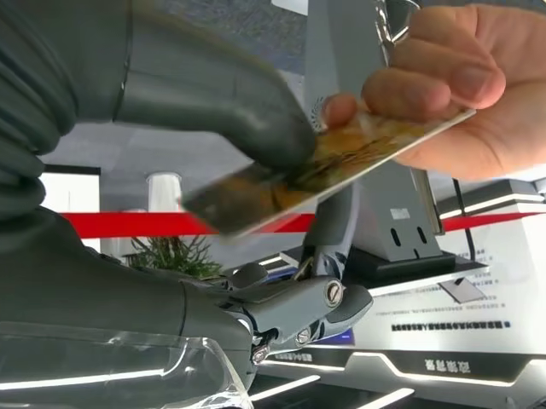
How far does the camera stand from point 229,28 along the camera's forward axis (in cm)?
150.8

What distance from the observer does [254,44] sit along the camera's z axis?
5.371 ft

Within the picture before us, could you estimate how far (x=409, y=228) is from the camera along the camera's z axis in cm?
97.3

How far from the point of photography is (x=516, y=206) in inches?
228.73

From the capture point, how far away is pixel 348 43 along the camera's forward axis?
109.8 cm

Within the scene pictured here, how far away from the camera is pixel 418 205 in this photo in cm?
102.8

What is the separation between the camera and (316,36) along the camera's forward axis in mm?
1145

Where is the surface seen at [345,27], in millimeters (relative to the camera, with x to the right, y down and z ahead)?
(220, -536, 1104)

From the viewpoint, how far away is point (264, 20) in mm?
1484

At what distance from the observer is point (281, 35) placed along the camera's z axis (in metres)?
1.595
